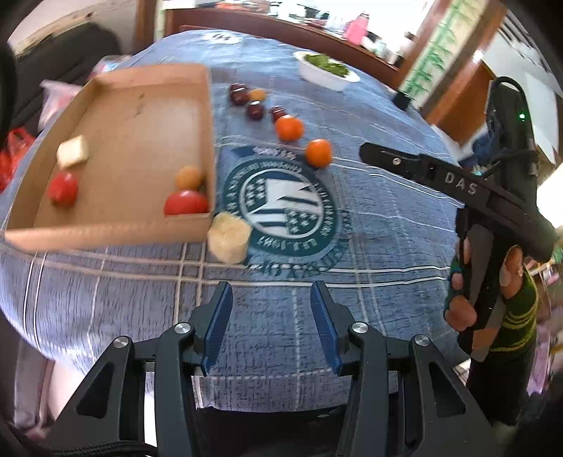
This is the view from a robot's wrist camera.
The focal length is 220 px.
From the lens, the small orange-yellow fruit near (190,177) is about 0.17 m away.
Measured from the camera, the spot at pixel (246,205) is 0.19 m away.
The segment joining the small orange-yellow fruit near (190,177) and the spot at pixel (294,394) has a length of 0.19 m.
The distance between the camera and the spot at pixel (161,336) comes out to 0.07 m.
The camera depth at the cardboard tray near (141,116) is 0.21 m.
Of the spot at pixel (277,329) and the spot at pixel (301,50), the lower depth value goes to the spot at pixel (277,329).
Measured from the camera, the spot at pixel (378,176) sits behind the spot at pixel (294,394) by 0.15 m.
